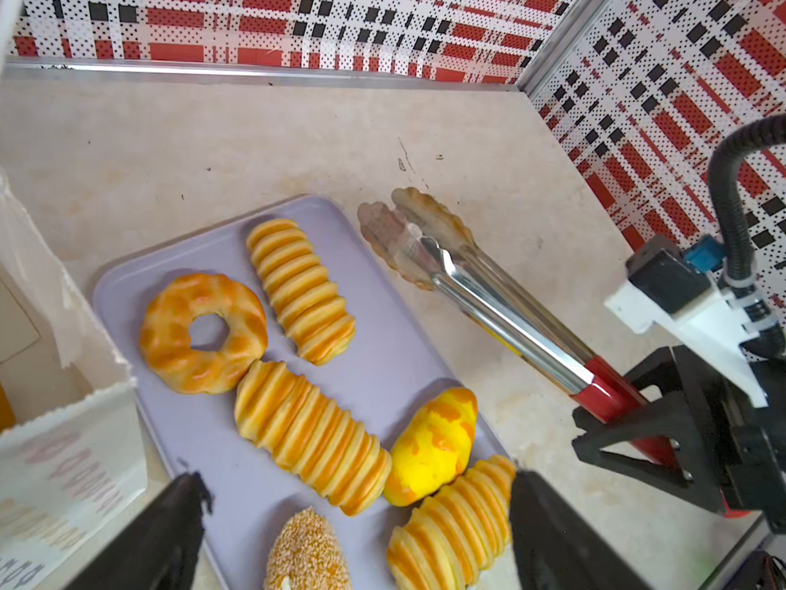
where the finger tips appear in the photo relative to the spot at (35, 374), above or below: Below
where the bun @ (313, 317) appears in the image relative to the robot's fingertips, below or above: Above
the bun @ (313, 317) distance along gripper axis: 261mm
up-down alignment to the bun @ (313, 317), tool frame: 129mm down
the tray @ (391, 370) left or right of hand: Right
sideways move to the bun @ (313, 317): 36mm to the left
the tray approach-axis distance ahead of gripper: 273mm
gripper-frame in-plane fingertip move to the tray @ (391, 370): 40mm to the right and 199mm down
